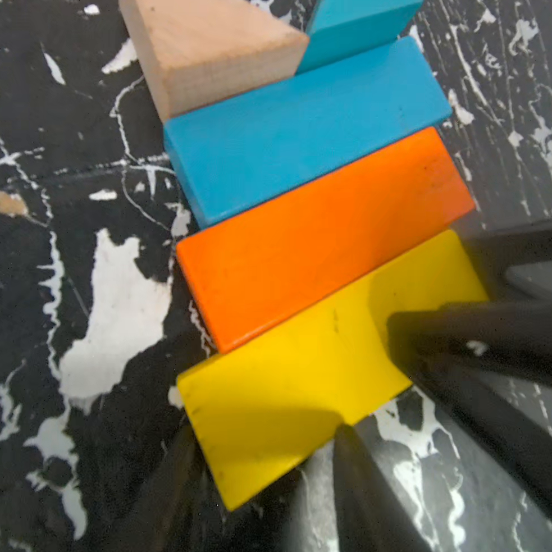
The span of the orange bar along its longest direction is 7 cm.
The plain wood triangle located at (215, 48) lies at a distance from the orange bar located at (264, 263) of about 4 cm.
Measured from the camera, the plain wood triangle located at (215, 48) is 8 cm away.
